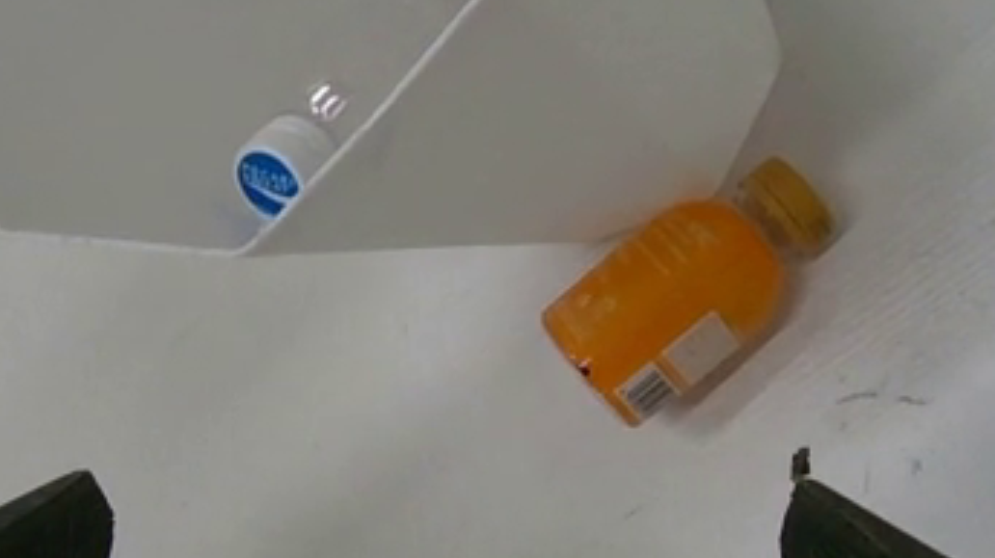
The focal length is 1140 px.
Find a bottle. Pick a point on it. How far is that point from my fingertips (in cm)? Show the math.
Where the fingertips would meet: at (441, 502), depth ≈ 14.9 cm
Bottle: at (684, 299), depth ≈ 44.3 cm
Forward = object depth − fingertip depth = 44.3 − 14.9 = 29.4 cm
Right of the fingertips ≈ 8.2 cm
Down from the fingertips ≈ -4.6 cm
Total distance = √(forward² + right² + down²) = √(29.4² + 8.2² + (-4.6)²) = 30.9 cm
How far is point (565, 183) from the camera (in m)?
0.360
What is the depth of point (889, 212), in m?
0.463
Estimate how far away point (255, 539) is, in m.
0.624
